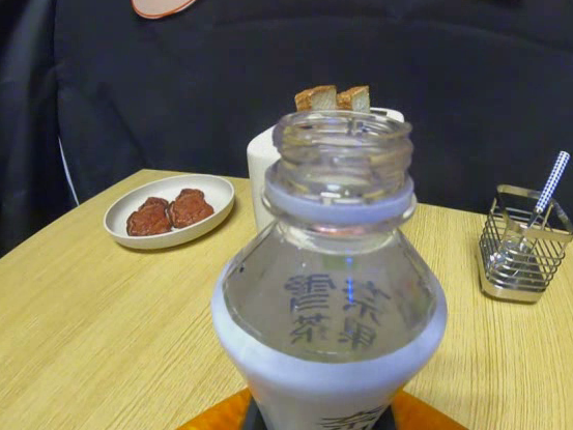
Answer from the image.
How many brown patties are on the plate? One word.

Two

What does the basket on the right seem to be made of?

It seems to be made of silver metal wire.

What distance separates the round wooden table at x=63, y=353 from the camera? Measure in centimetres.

27.4

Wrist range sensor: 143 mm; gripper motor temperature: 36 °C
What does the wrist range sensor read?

143 mm

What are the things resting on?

They are on a light wood-grain table in front of a dark curtain.

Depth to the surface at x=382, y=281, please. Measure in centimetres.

7.1

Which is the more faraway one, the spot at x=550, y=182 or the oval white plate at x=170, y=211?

oval white plate

